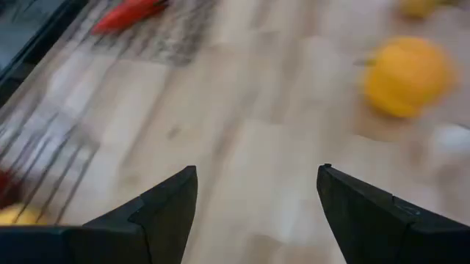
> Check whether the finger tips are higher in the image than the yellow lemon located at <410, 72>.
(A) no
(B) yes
A
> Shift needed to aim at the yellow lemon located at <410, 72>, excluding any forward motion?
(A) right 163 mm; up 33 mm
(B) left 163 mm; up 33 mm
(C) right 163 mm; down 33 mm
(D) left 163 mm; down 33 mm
A
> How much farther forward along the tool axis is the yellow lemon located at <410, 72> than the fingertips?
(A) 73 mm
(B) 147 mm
B
